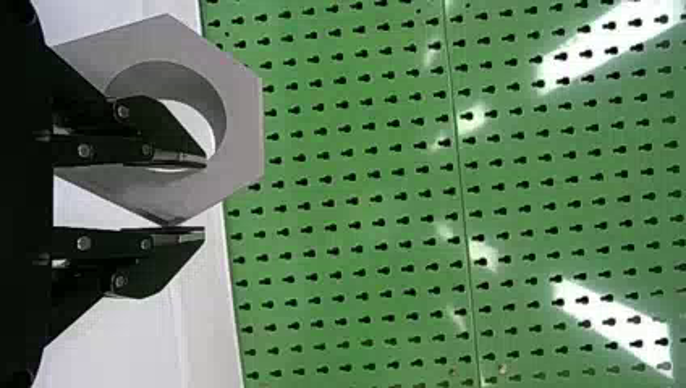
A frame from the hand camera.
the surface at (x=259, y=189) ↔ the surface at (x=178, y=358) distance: 0.343 m
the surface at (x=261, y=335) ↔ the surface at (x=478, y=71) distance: 0.716 m
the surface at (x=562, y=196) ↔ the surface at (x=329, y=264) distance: 0.501 m
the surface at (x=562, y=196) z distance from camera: 0.713 m
